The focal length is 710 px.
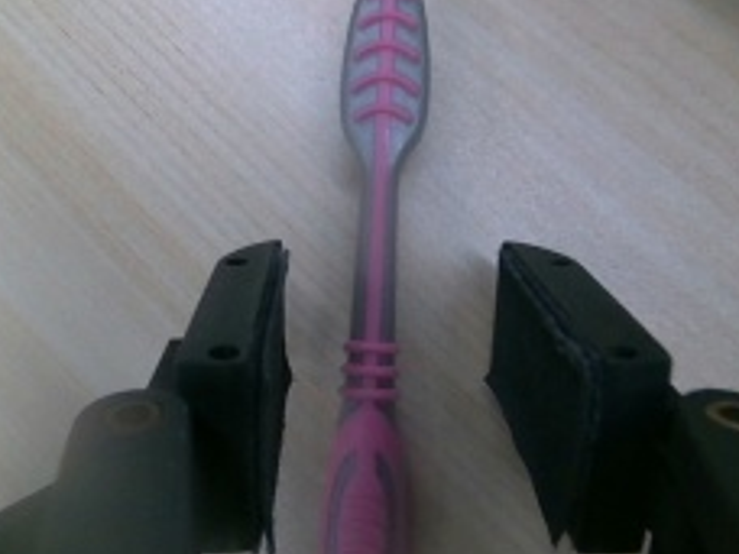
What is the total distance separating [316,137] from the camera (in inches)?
4.70

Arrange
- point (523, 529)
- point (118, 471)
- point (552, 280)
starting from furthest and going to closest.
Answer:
point (523, 529), point (552, 280), point (118, 471)

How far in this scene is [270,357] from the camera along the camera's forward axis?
0.082 m

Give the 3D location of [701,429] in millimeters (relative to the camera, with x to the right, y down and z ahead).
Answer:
(30, 14, 67)

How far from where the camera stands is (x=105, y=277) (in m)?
0.119

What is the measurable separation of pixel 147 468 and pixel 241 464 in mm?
14

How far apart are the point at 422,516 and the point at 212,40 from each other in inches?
3.47

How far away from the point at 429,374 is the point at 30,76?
0.087 metres

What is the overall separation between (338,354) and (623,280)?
48 millimetres

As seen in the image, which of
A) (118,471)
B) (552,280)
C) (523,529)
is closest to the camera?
(118,471)

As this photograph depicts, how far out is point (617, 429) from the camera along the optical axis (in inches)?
2.82

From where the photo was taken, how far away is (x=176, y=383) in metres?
0.071

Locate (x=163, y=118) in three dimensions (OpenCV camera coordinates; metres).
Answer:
(-0.036, -0.028, 0.120)

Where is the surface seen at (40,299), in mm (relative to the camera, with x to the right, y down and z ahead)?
(-57, 4, 119)

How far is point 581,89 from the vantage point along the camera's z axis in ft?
0.391

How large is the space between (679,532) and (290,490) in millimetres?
65

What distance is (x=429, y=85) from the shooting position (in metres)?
0.108

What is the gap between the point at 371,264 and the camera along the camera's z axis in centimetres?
10.6

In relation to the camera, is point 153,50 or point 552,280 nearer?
point 552,280

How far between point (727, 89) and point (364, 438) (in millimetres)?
83

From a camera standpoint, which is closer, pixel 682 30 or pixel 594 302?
pixel 594 302

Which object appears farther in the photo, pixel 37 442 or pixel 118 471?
pixel 37 442

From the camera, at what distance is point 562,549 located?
0.117 meters
